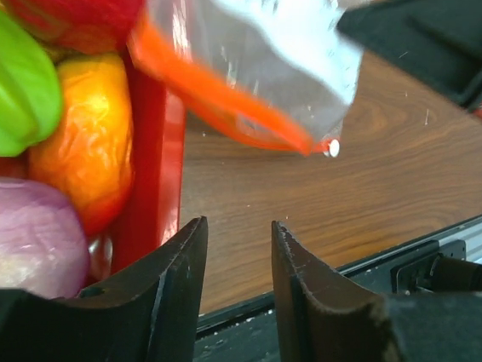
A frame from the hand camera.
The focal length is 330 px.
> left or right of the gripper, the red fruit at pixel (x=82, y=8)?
Left
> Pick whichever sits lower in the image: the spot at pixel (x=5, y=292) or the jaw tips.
The spot at pixel (x=5, y=292)
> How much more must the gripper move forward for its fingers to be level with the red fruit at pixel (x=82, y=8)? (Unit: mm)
70 millimetres
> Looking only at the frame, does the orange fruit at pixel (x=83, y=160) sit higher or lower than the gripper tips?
Higher
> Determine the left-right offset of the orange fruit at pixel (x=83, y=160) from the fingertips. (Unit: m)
0.086 metres to the left
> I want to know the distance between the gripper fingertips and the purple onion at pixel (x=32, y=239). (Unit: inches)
3.5 inches
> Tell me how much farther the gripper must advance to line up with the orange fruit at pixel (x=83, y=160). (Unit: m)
0.046 metres
